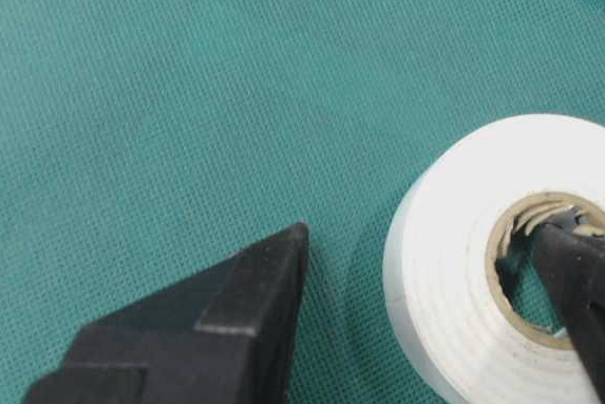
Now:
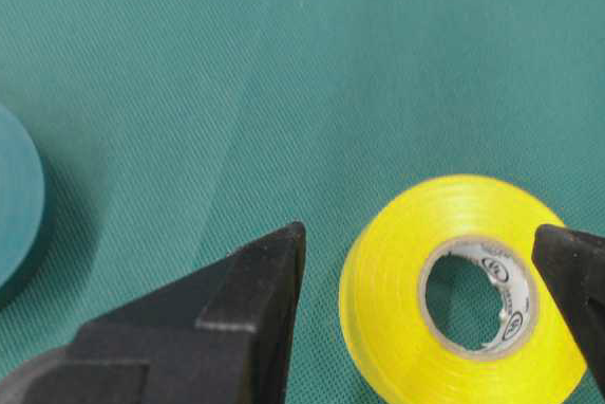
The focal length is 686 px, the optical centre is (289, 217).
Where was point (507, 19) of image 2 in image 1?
out of view
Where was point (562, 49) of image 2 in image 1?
out of view
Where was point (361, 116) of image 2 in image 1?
out of view
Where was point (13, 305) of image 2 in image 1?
out of view
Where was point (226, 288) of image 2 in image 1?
on the gripper
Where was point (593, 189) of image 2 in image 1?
out of view
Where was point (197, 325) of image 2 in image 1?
on the gripper
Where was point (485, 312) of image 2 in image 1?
out of view
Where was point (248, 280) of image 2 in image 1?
on the gripper
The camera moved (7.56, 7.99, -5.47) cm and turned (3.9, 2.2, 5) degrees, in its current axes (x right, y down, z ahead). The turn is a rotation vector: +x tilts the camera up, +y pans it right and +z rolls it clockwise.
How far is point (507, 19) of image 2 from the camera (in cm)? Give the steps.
Same point in image 1: out of view, so can't triangulate
Depth by eye ≈ 24.9 cm
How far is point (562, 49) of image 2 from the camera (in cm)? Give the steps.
Same point in image 1: out of view, so can't triangulate
Depth by eye ≈ 24.9 cm
